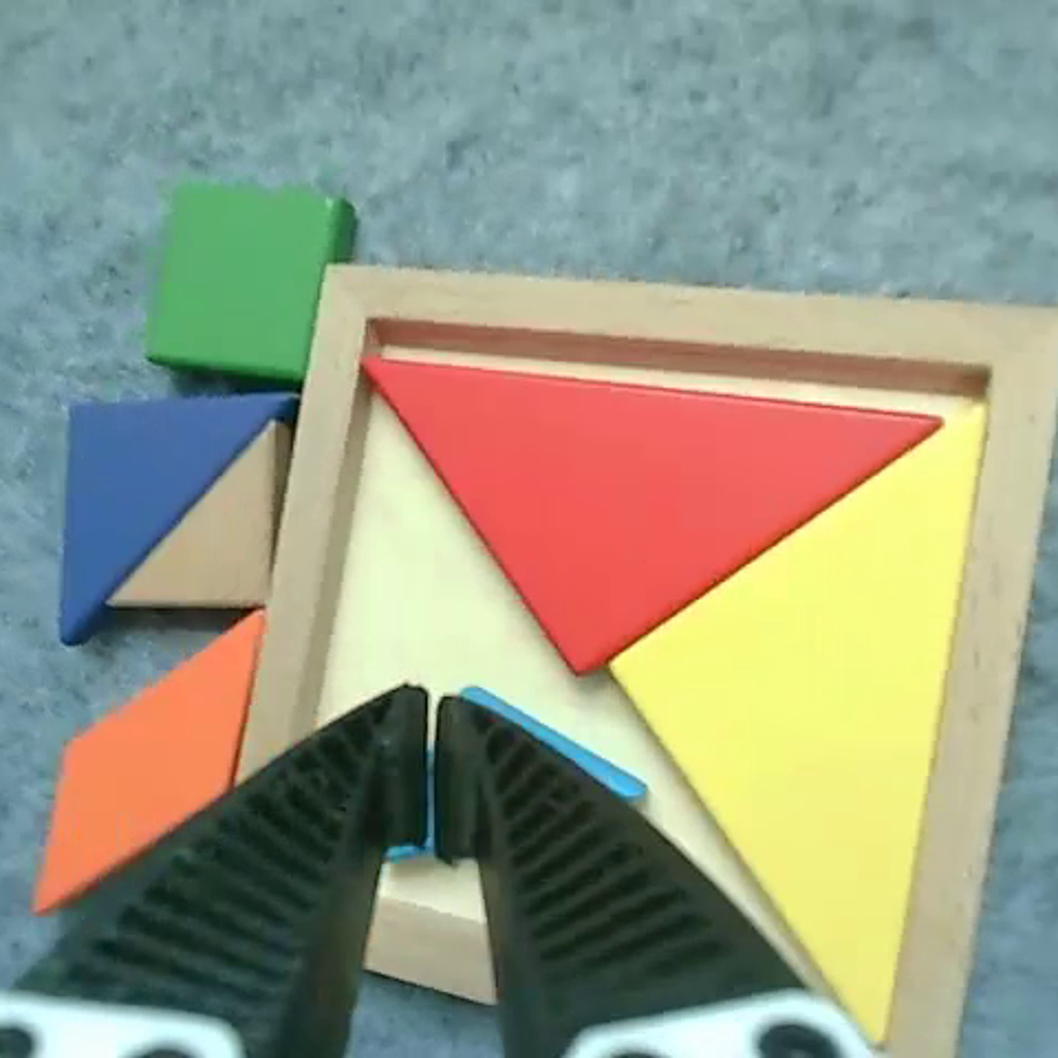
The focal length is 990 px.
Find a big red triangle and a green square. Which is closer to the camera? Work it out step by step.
Big red triangle: at (622, 488), depth: about 15.8 cm
Green square: at (252, 281), depth: about 18.1 cm
Depths: 15.8 < 18.1
Closer: big red triangle
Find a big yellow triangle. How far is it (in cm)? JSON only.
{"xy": [847, 684], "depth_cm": 14.7}
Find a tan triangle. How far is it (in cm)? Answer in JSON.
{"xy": [206, 552], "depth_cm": 18.1}
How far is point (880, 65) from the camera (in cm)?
16.1
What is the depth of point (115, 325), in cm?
20.2
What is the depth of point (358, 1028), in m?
0.17
